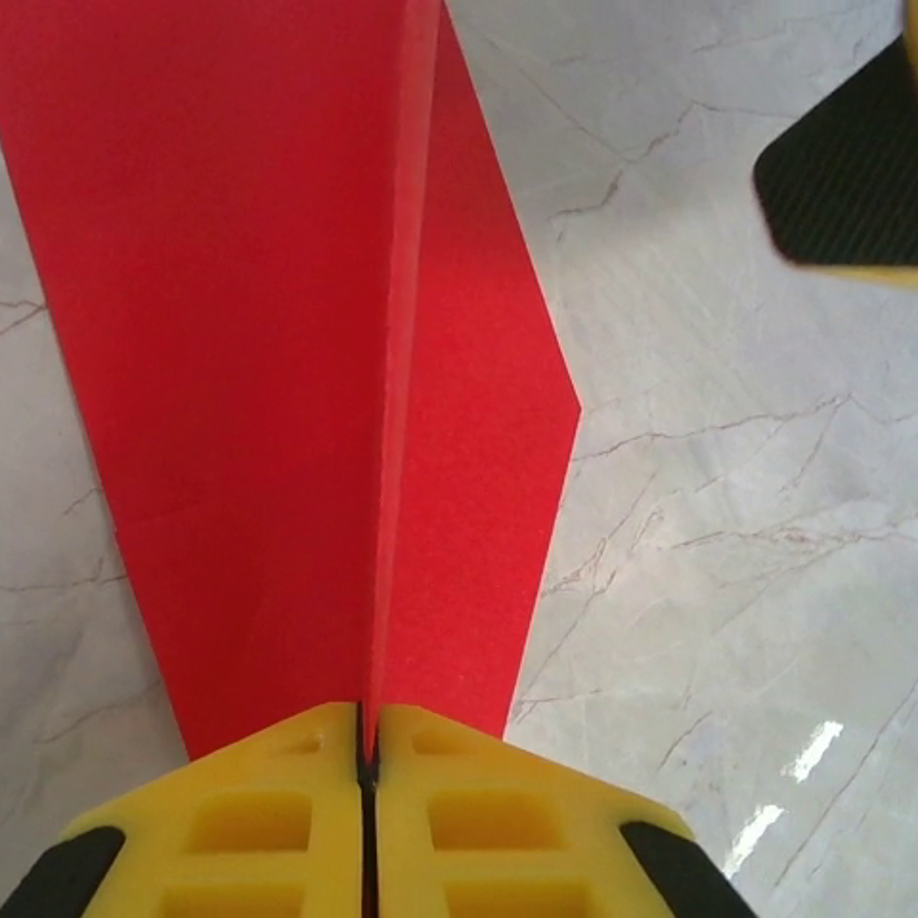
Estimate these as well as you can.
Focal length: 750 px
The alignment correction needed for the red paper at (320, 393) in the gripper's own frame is 8mm to the left and 28mm up.
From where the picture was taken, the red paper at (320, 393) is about 124mm away.
